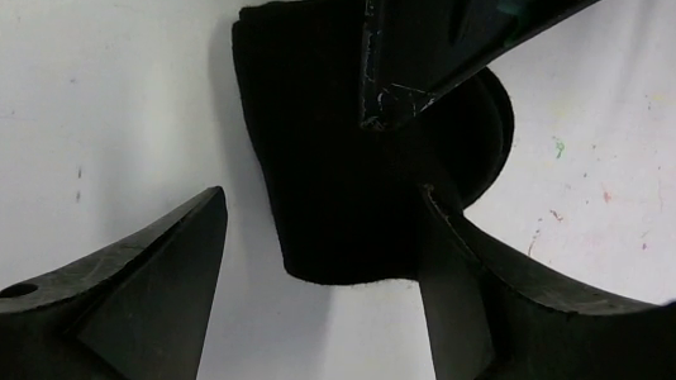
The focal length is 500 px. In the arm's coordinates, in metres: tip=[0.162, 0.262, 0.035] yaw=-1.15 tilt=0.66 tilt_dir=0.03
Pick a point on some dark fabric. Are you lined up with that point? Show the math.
Dark fabric: at (342, 191)
Spot straight below the gripper: (316, 199)
Gap right in the image ≈ 0.007 m
Gap up in the image ≈ 0.003 m
Image right, in the arm's axes = (cos(yaw), sin(yaw)) = (cos(-1.15), sin(-1.15)) = (0.408, -0.913)
Image up, in the arm's axes = (-sin(yaw), cos(yaw)) = (0.913, 0.408)
Move = gap right × image right + gap up × image up = 0.007 × (0.408, -0.913) + 0.003 × (0.913, 0.408) = (0.006, -0.005) m
New position = tip + move = (0.162, 0.262) + (0.006, -0.005) = (0.168, 0.257) m
Distance to move = √(0.006² + (-0.005)²) = 0.008 m
Lined up (within 0.02 m)? 0.008 < 0.02, so yes
